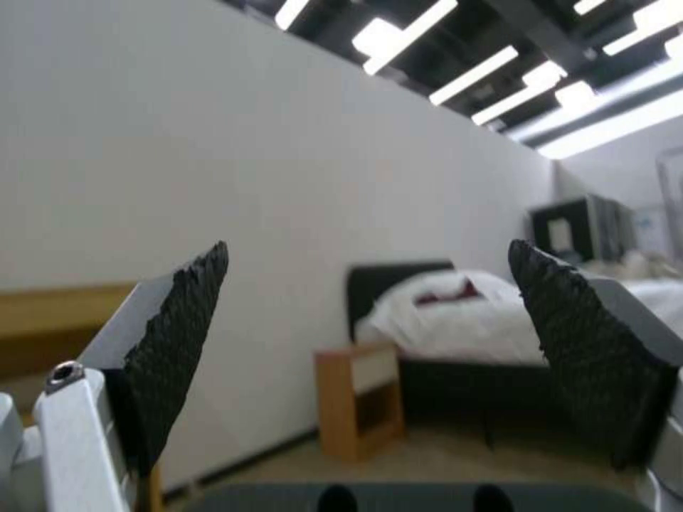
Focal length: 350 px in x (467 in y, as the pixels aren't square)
pixel x=464, y=444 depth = 185 cm
which farther pixel x=211, y=240 or pixel x=577, y=146 = pixel x=577, y=146
depth reading for pixel x=362, y=426 = 201 cm
distance camera to pixel x=349, y=449 = 185 cm
sensor-to-pixel x=304, y=163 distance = 248 cm
pixel x=577, y=146 ↔ pixel x=211, y=240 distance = 573 cm
Euclidean pixel x=362, y=426–pixel x=349, y=449 = 18 cm
pixel x=523, y=170 z-depth = 482 cm
